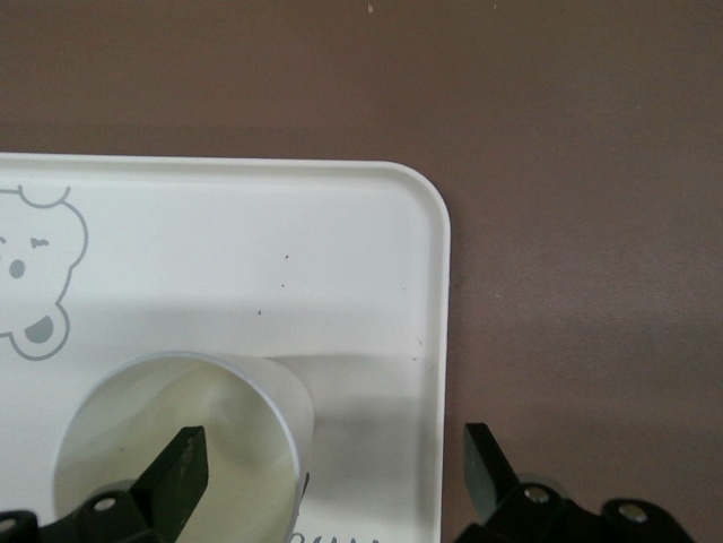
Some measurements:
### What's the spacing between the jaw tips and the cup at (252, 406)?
It measures 6.5 cm.

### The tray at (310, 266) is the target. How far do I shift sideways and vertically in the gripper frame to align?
You'd move 1.5 cm left and 5.7 cm up.

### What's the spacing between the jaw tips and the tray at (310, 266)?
It measures 8.4 cm.

